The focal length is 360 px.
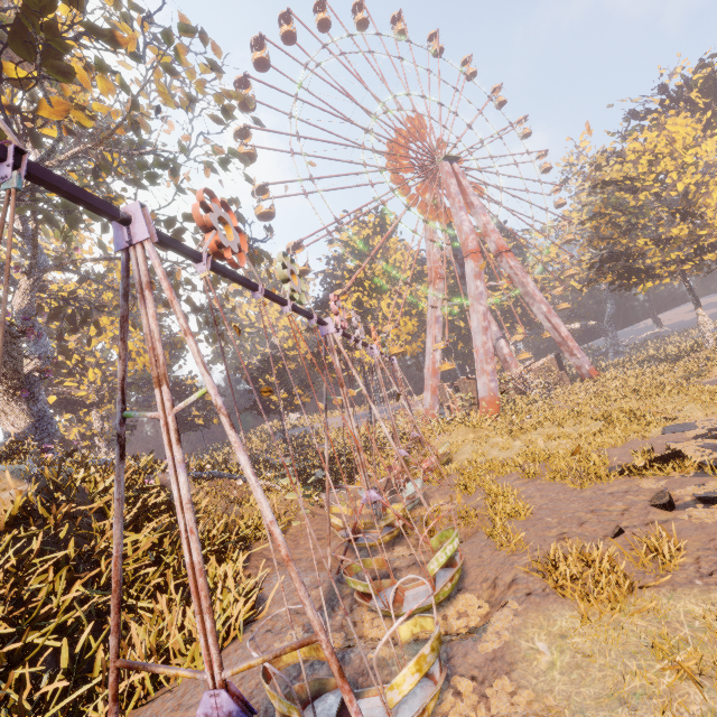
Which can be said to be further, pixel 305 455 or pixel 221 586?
pixel 305 455

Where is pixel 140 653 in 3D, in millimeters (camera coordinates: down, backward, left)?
(5027, -6105, 3711)

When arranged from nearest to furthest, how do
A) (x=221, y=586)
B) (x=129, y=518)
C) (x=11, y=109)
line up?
1. (x=221, y=586)
2. (x=129, y=518)
3. (x=11, y=109)

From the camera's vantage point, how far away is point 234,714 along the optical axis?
290 cm

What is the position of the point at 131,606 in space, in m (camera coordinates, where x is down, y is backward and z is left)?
(5.39, -7.79, 4.93)

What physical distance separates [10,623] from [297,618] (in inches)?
192

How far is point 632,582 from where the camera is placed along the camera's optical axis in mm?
5453

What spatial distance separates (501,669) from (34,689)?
746 cm

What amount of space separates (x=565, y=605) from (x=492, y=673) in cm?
161

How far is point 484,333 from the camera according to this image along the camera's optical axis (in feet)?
104

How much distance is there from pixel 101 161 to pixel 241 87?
81.2 feet

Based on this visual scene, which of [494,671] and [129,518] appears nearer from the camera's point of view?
[494,671]

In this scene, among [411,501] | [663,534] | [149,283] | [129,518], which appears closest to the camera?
[149,283]

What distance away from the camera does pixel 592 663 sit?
15.1 feet

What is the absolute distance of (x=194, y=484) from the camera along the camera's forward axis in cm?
1366

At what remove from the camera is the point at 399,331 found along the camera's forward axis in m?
42.8

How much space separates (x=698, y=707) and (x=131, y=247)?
7278 millimetres

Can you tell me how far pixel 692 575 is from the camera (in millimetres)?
5477

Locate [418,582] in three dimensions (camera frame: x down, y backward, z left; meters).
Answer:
(4.45, -7.14, -1.19)

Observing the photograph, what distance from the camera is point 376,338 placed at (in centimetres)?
1719

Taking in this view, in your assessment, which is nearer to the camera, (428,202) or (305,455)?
(305,455)

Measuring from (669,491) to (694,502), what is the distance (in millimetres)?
862

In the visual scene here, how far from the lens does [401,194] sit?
3866cm
